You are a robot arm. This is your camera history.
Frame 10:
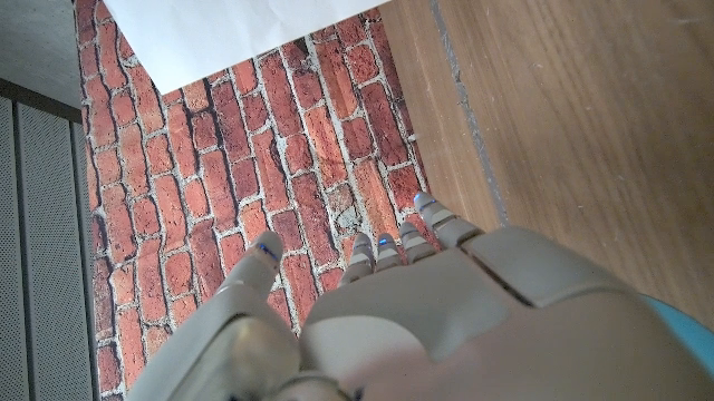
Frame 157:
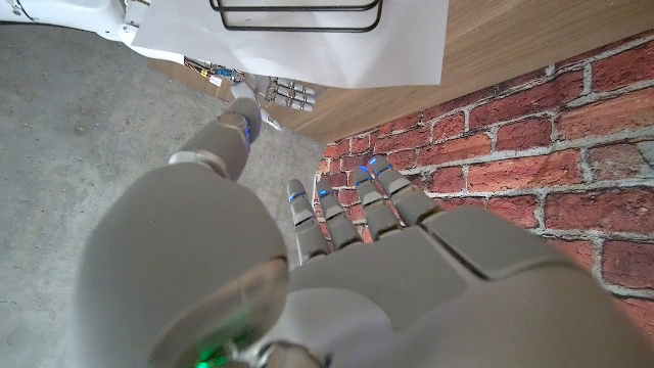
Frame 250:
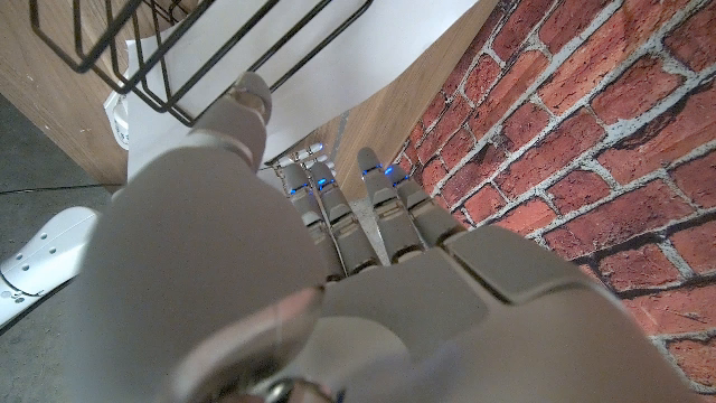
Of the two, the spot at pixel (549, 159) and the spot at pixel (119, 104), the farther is the spot at pixel (549, 159).
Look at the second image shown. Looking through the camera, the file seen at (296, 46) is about 204 mm away.
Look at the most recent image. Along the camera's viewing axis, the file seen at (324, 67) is 161 mm out.
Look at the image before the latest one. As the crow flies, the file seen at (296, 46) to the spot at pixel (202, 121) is 737 mm.
